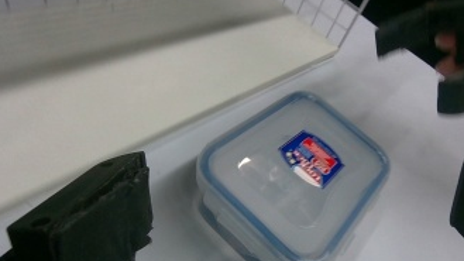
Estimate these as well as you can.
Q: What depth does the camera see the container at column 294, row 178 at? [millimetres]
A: It's 179 millimetres away.
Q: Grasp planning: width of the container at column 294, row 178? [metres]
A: 0.09 metres
